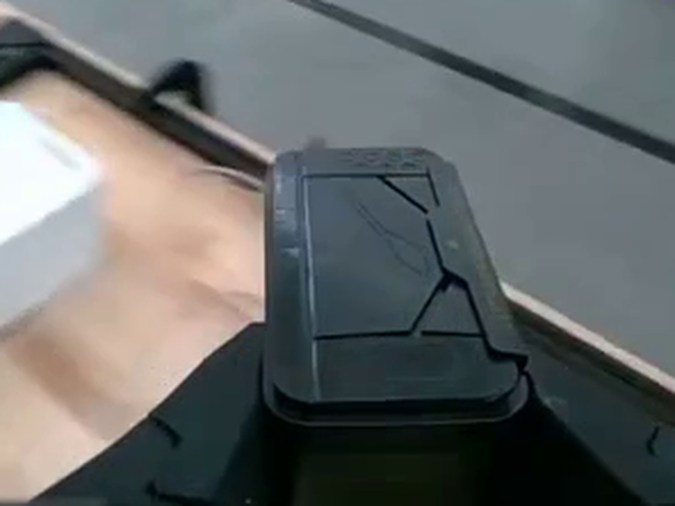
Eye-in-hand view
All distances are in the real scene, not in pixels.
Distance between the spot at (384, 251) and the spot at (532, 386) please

2.6 cm

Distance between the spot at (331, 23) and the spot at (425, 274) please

252.0 cm

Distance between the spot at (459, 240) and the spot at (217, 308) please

44.6 cm

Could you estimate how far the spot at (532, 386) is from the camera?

8.4 cm

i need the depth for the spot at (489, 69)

232.7 cm

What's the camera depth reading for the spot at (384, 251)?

9.8 cm

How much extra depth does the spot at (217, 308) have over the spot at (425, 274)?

43.7 cm

